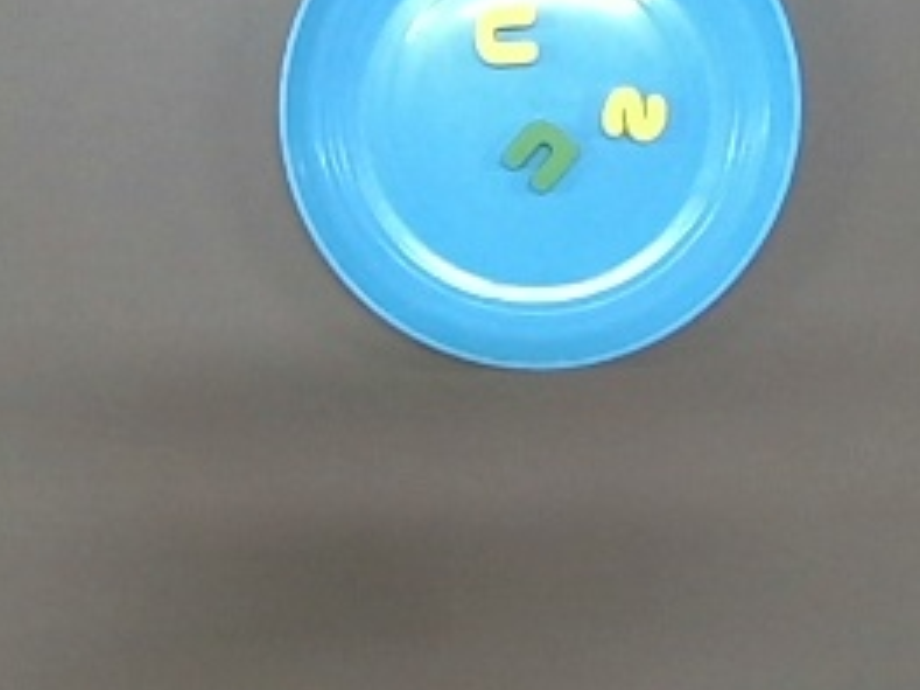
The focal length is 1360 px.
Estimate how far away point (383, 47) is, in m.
0.527
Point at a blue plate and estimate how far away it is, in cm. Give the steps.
Position in the image: (540, 85)
Edges: (281, 106), (799, 106)
Apparent span = 799 - 281 = 518 px
Physical span ≈ 19.6 cm
Distance = focal length · physical span / apparent span = 1360 · 19.6 / 518 = 51.5 cm
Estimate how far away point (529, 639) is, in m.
0.568
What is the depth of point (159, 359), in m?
0.552
